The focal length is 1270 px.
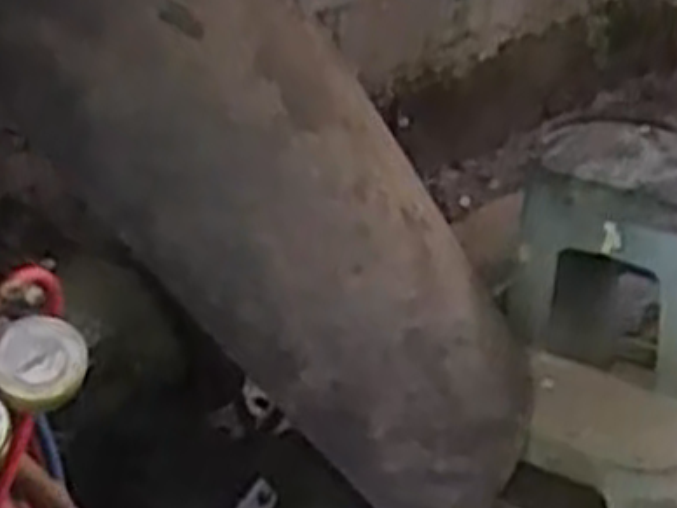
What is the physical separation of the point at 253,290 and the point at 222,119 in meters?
0.213

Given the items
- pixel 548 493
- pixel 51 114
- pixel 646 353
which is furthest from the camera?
pixel 646 353

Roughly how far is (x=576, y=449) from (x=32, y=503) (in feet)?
2.987

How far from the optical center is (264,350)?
1.570 metres

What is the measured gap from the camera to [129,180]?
4.946ft

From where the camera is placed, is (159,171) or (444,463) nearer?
(159,171)

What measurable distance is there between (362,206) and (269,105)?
0.633ft

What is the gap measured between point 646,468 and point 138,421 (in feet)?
2.325

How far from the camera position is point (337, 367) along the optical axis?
5.293ft

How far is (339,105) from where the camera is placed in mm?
1610

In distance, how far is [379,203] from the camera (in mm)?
1688

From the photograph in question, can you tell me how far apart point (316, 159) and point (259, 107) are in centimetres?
10.2

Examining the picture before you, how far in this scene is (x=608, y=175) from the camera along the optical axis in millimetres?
1926

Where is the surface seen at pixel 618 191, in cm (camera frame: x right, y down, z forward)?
(42.0, -9.4, 190.2)

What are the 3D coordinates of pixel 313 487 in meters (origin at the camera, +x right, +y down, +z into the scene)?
(-0.034, 0.313, 1.745)

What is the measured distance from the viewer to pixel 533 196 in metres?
1.926

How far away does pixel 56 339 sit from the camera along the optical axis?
3.109 feet

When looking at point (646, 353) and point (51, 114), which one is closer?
point (51, 114)

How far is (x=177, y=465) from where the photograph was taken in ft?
5.498

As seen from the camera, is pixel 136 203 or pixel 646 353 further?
pixel 646 353

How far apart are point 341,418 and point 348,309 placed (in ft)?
0.461

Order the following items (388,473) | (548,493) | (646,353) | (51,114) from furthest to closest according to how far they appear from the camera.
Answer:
(646,353)
(548,493)
(388,473)
(51,114)

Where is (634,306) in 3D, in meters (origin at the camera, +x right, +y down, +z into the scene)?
(0.516, 0.091, 2.225)
